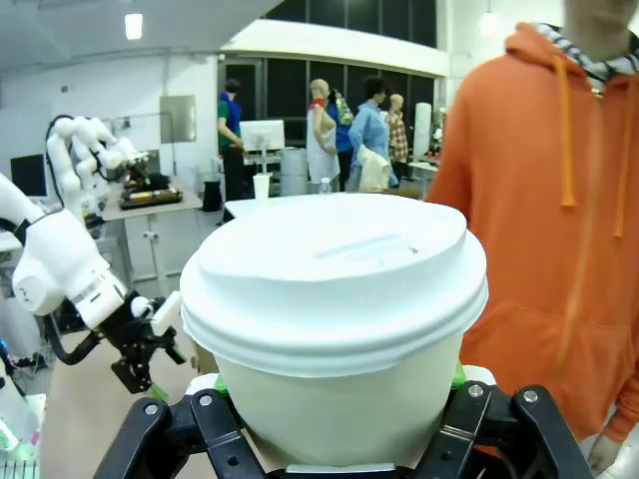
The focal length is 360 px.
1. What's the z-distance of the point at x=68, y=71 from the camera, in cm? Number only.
427.7
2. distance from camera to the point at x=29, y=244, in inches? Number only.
16.3
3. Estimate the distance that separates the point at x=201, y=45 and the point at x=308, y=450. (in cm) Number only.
603.8
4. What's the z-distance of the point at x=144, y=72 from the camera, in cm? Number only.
489.5
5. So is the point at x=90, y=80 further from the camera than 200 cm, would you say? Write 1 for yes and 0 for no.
1
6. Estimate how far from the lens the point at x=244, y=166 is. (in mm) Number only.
4379
